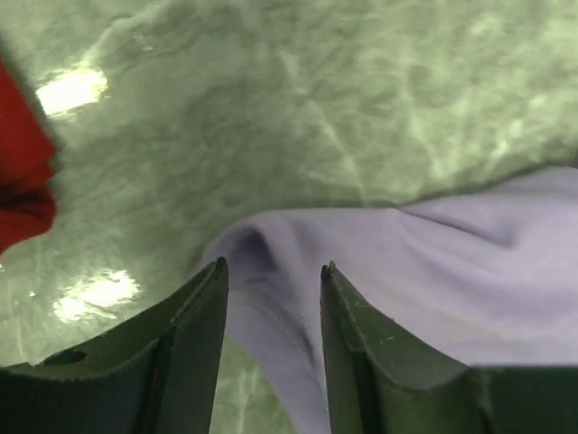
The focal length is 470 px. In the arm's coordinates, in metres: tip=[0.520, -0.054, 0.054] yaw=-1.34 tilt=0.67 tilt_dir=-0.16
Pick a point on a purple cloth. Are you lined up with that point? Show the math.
Purple cloth: pixel (546, 269)
Spot straight below the gripper: (253, 244)
Offset right in the picture ≈ 0.125 m
Offset up in the picture ≈ -0.017 m
Picture right, in the arm's axes = (cos(yaw), sin(yaw)) = (cos(-1.34), sin(-1.34)) = (0.229, -0.973)
Picture up, in the arm's axes = (-sin(yaw), cos(yaw)) = (0.973, 0.229)
Move = offset right * picture right + offset up * picture up = 0.125 * (0.229, -0.973) + (-0.017) * (0.973, 0.229) = (0.012, -0.126) m
Goal = tip + move = (0.520, -0.054) + (0.012, -0.126) = (0.532, -0.180) m
Distance to move = sqrt(0.012^2 + (-0.126)^2) = 0.127 m
Lined up (within 0.02 m)? 0.127 >= 0.02, so no
